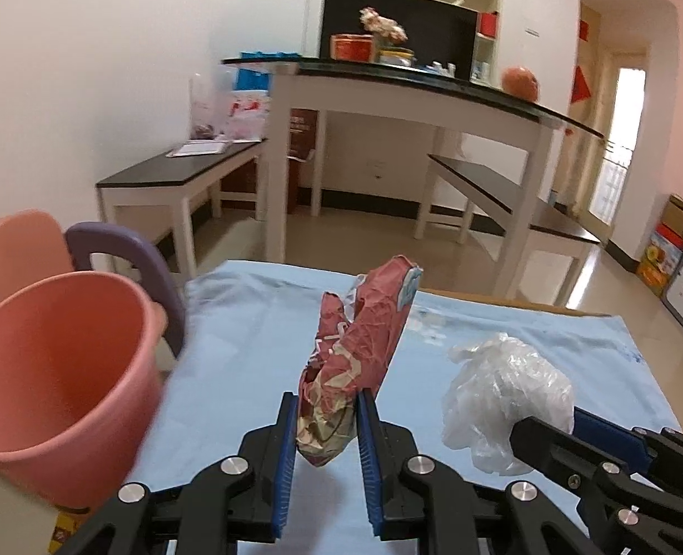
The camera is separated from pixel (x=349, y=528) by 15.7 centimetres.
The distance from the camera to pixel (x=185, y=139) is 133.7 centimetres.
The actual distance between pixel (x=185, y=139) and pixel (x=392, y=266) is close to 152.8 centimetres.
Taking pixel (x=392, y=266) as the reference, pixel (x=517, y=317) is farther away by 21.4 centimetres.
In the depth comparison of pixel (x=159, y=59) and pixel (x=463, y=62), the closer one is pixel (x=159, y=59).
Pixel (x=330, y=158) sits 183.9 centimetres from the camera.
